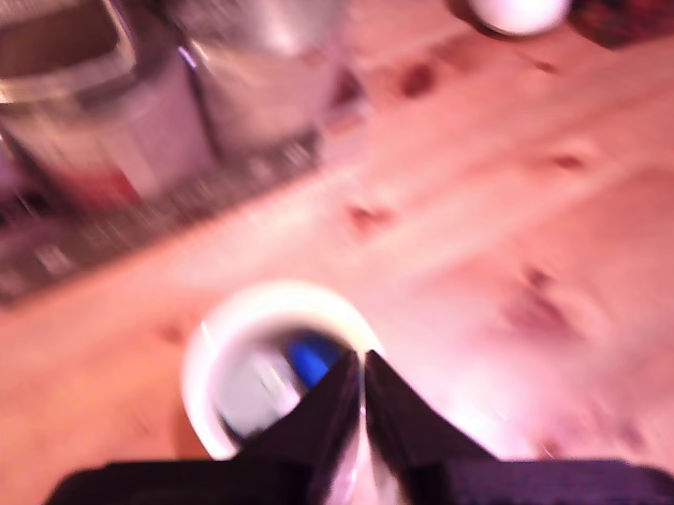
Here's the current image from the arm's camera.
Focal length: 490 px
Question: Can you measure pixel [333, 240] to pixel [349, 286] (centimetres)? Digits only.
Answer: 3.6

Question: I need to know which is nearer the camera, pixel [214, 250] or pixel [521, 452].
Answer: pixel [521, 452]

Question: Distance of pixel [253, 82] from the lens (centimetres)? Digits only.
Answer: 26.4

Question: At what distance from the camera does pixel [118, 93] appear (centimetres)? Digits only.
Answer: 23.5

